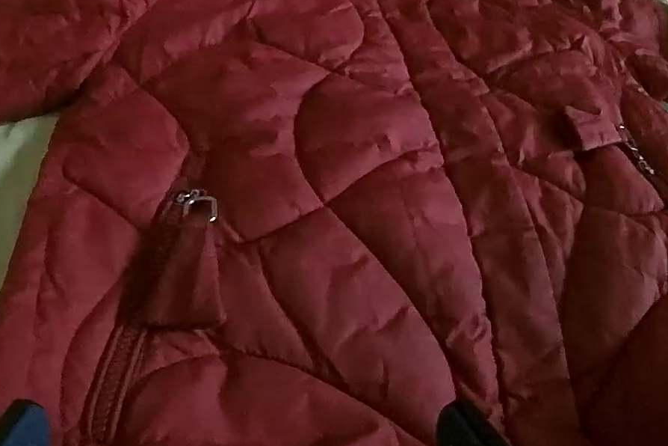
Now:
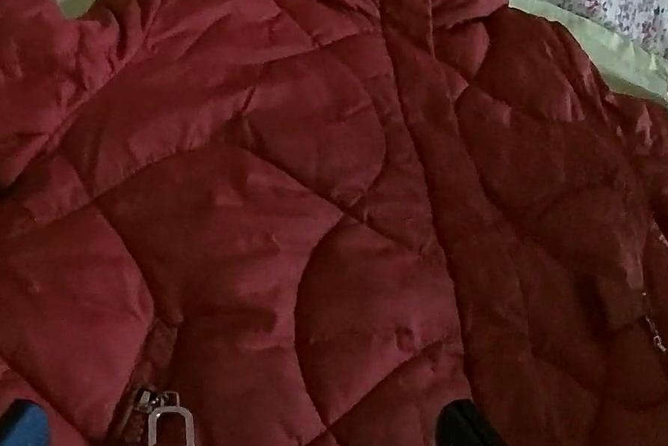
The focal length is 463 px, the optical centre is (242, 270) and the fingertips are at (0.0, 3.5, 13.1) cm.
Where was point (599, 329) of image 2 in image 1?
[574, 151]
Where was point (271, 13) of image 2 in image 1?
out of view
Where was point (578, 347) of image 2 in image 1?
[554, 164]
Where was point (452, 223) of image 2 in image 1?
[424, 77]
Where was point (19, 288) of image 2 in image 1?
[87, 143]
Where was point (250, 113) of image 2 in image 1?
[252, 17]
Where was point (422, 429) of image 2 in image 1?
[404, 204]
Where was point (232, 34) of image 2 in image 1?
out of view
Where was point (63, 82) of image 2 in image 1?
[111, 17]
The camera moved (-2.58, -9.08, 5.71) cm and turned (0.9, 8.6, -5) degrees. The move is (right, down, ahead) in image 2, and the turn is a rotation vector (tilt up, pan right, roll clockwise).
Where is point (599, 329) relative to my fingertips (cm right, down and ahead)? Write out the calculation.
Same point in image 1: (574, 151)
Lens distortion: too large to triangulate
Depth by eye ≈ 20.7 cm
Right of the camera ≈ 20.6 cm
Down from the camera ≈ 3.4 cm
From the fingertips = (right, down, depth) − fingertips = (20.6, 3.4, 20.7) − (0.0, 3.5, 13.1) = (20.6, -0.1, 7.6) cm
Between the fingers? no
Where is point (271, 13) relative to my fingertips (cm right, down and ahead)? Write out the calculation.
Same point in image 1: out of view, so can't triangulate
Depth by eye ≈ 28.3 cm
Right of the camera ≈ 2.0 cm
Down from the camera ≈ -17.6 cm
From the fingertips = (right, down, depth) − fingertips = (2.0, -17.6, 28.3) − (0.0, 3.5, 13.1) = (2.0, -21.1, 15.2) cm
Between the fingers? no
